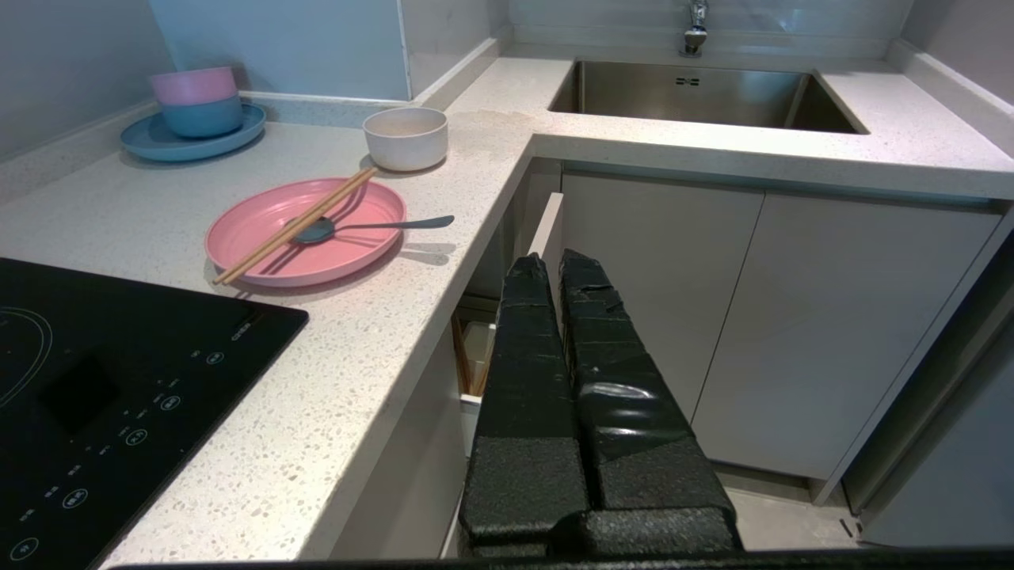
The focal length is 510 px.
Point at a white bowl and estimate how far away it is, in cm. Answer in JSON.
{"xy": [402, 147], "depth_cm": 65.1}
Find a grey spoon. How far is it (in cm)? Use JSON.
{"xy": [322, 230], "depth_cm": 53.1}
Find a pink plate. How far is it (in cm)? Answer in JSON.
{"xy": [301, 266], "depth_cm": 49.7}
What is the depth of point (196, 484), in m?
0.32
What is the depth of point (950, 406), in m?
0.85
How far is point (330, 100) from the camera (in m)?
0.81
